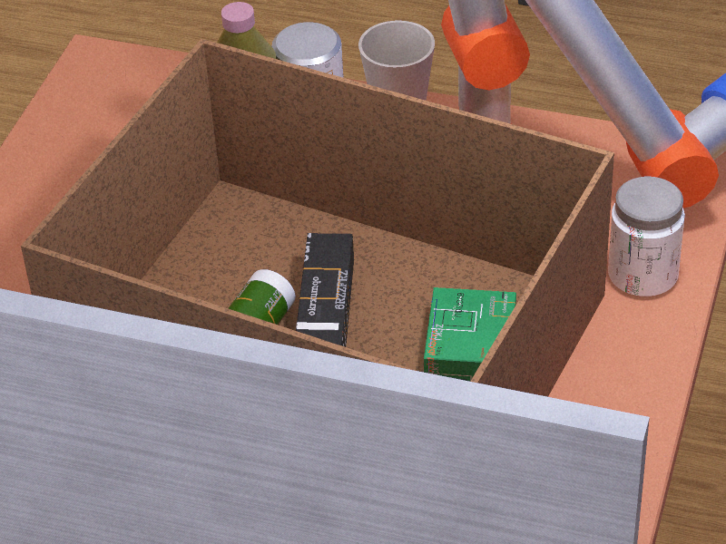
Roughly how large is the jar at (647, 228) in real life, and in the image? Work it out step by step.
Real span ≈ 10.8 cm
Opposite edges: (642, 296), (651, 177)
Apparent span = √((651 - 642)² + (296 - 177)²) = 119 px
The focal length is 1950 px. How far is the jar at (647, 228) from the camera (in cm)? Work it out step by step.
Depth = focal length × real span / apparent span = 1950 × 10.8 / 119 = 177.0 cm
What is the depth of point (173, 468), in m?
1.35
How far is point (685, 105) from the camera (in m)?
3.04
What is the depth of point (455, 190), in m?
1.75
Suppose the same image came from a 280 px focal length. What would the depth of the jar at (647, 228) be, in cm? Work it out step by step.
Depth = focal length × real span / apparent span = 280 × 10.8 / 119 = 25.4 cm
